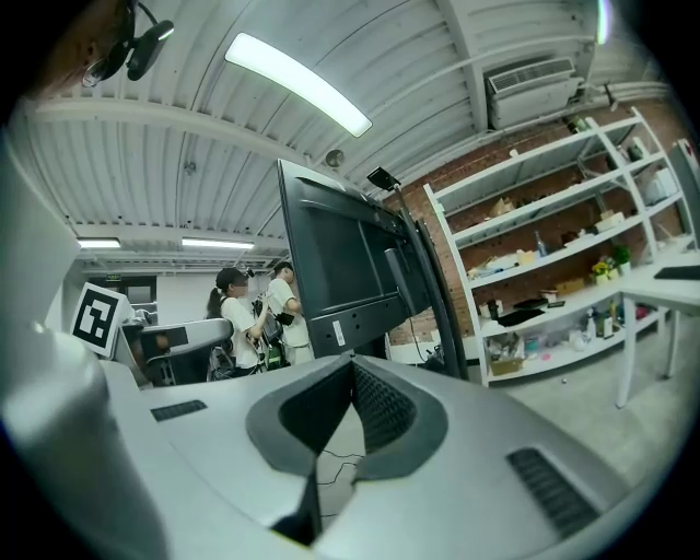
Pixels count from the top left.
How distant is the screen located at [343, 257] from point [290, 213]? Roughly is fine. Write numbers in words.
Twenty-one centimetres

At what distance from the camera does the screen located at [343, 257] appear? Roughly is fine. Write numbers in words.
Fifty-three centimetres

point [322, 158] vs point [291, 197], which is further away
Point [322, 158]

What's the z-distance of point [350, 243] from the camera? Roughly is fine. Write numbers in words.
Fifty-seven centimetres

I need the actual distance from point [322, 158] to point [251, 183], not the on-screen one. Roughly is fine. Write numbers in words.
One hundred six centimetres

